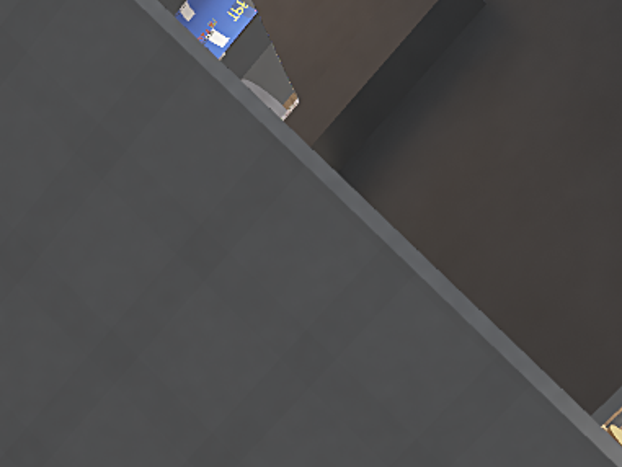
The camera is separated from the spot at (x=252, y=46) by 2127 mm.
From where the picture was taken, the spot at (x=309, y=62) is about 780 mm away.
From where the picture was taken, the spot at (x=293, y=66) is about 799 mm away.
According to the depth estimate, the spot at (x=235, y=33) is 1083 mm from the camera.
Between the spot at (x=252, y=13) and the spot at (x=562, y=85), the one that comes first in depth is the spot at (x=562, y=85).
